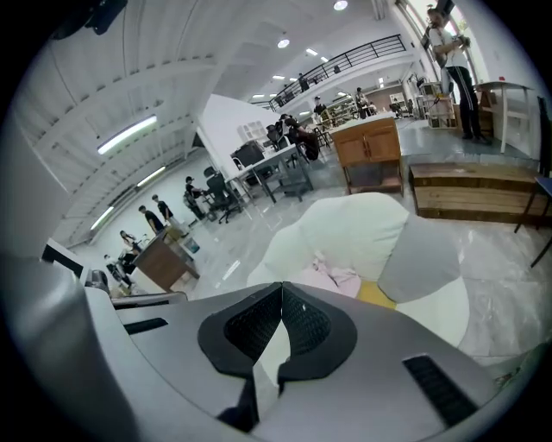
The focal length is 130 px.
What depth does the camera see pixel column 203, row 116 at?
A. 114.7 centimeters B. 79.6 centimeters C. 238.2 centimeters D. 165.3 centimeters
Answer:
C.
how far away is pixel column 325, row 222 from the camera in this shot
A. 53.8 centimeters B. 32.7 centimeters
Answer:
A.
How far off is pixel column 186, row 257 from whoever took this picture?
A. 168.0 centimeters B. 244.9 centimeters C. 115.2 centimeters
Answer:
A.
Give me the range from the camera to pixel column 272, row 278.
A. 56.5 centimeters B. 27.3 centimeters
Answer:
A.
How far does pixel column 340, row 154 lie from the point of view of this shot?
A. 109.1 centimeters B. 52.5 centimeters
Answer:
A.
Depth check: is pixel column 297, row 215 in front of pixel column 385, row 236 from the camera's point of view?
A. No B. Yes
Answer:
A.
